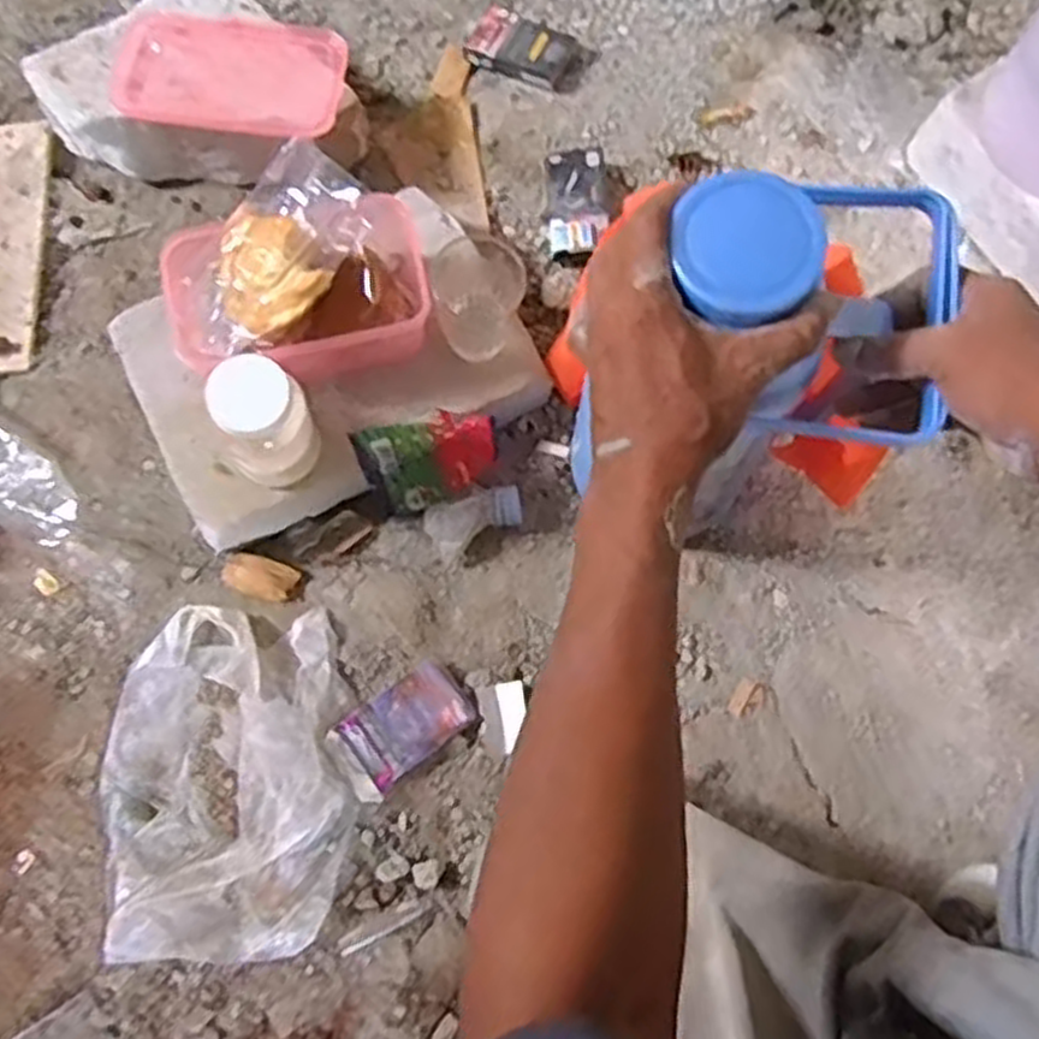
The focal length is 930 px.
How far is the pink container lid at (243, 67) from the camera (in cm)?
78.0
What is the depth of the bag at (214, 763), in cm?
69.1
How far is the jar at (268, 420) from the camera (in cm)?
66.0
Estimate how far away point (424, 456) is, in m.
0.706
